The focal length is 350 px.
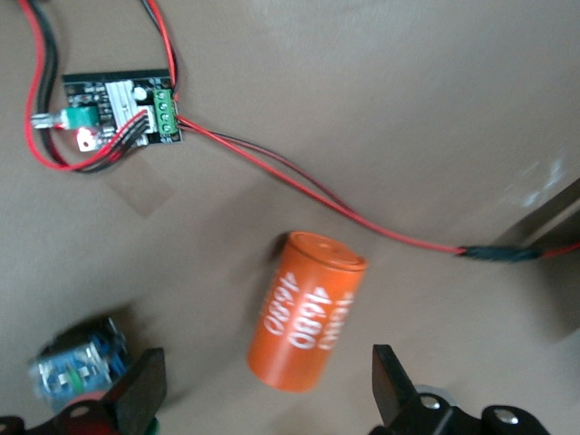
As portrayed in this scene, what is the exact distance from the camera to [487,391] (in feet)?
0.901

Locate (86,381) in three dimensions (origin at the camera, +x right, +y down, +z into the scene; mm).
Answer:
(-108, 84, 183)

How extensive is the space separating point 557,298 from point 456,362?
90 millimetres

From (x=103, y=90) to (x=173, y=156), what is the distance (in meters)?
0.044

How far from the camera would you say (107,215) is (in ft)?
0.621

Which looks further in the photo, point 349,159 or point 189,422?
point 189,422

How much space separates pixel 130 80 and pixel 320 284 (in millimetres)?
135

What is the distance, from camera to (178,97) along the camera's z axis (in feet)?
0.592

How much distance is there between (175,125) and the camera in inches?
6.96

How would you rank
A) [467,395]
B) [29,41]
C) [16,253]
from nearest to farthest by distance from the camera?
[29,41], [16,253], [467,395]

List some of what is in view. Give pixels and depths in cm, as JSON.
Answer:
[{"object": "orange cylinder", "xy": [308, 312], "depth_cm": 18.1}]

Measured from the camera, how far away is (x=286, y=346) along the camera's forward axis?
18.5 centimetres

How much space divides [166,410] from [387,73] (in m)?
0.250

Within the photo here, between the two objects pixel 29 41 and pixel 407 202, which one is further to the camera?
pixel 407 202

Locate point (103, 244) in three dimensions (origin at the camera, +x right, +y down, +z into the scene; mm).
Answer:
(-105, 13, 193)

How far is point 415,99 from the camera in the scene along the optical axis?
203 millimetres

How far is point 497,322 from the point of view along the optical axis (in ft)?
0.845

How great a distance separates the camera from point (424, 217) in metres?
0.224
